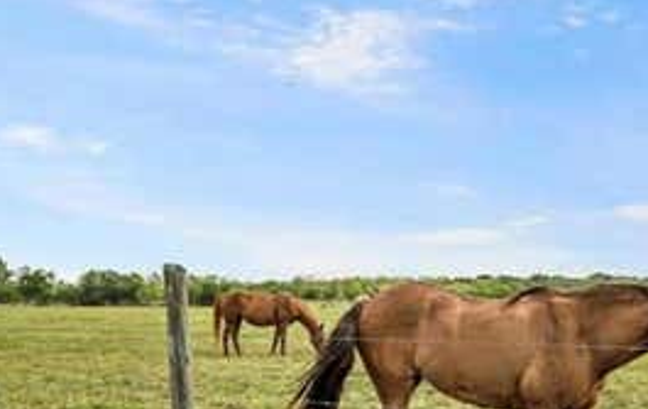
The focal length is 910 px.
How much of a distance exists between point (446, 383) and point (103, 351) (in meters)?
15.0

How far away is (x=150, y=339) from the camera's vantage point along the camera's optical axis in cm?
2427

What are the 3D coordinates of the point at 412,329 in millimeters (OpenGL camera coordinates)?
(612, -867, -6244)

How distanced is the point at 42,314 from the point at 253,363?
1025 inches

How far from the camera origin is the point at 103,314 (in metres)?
41.4

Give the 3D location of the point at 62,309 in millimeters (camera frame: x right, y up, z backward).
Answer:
(-12961, -5405, -47586)

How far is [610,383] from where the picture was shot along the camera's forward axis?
44.3 feet

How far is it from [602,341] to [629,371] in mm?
10473

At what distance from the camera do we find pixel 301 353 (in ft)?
67.8

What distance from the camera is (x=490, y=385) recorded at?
19.5ft

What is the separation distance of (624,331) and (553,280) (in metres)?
0.86

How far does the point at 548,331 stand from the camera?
582cm

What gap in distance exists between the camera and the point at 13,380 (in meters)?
14.1

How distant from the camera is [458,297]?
20.7 ft

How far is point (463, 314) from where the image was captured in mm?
6133

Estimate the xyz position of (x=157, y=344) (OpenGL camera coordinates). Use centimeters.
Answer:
(-393, -338, -2231)
